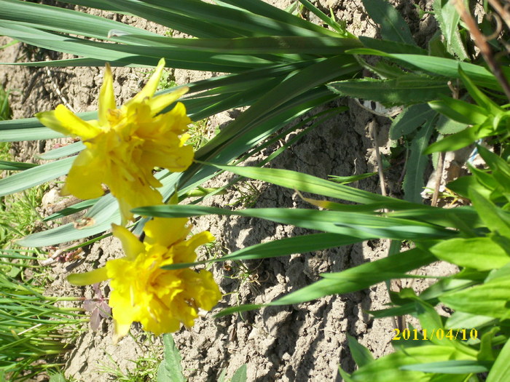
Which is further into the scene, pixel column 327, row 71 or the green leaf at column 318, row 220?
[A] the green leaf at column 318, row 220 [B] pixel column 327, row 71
B
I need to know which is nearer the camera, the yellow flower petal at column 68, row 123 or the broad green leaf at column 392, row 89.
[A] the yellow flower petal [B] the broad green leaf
A
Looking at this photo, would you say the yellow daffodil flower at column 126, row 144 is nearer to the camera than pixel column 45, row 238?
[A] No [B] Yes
B
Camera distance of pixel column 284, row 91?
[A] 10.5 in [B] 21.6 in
B
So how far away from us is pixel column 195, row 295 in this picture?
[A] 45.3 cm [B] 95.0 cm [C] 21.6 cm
A
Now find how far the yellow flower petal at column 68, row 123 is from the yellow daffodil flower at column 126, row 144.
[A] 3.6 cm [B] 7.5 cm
A
